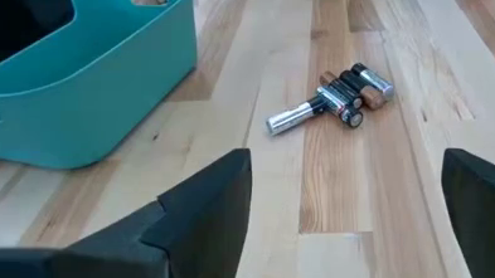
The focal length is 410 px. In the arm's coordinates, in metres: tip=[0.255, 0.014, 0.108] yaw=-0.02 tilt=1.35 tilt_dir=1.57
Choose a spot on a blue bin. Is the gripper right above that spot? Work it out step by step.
Blue bin: pixel (52, 107)
Where the gripper would land: below the picture
Offset right in the picture ≈ -0.181 m
Offset up in the picture ≈ 0.133 m
Picture right, in the arm's axes = (cos(yaw), sin(yaw)) = (cos(-0.02), sin(-0.02)) = (1.000, -0.020)
Picture up, in the arm's axes = (-sin(yaw), cos(yaw)) = (0.020, 1.000)
Move = offset right * picture right + offset up * picture up = -0.181 * (1.000, -0.020) + 0.133 * (0.020, 1.000) = (-0.178, 0.137) m
Target = tip + move = (0.255, 0.014) + (-0.178, 0.137) = (0.077, 0.151) m
Distance to move = sqrt((-0.178)^2 + 0.137^2) = 0.225 m
Lined up (within 0.02 m)? 0.225 >= 0.02, so no
